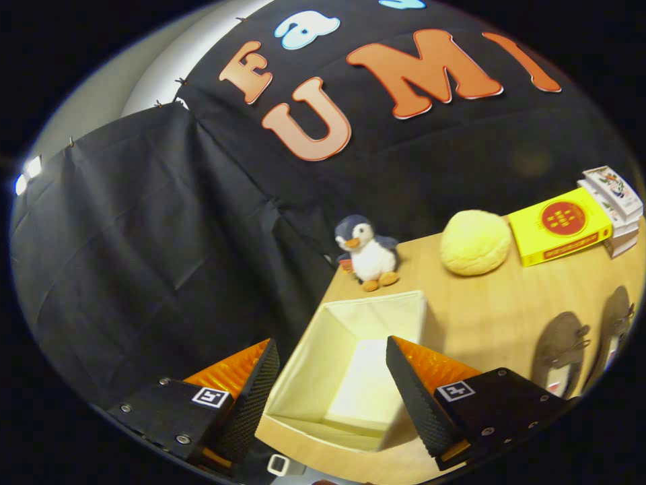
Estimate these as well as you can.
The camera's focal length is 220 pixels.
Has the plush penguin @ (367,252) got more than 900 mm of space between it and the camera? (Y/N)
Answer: N
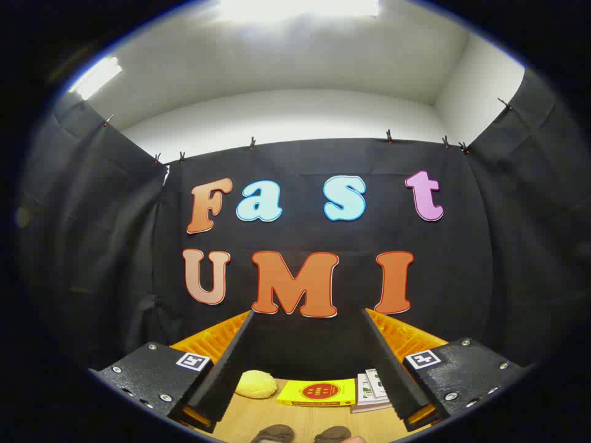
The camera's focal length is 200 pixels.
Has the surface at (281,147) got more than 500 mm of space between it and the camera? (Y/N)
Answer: Y
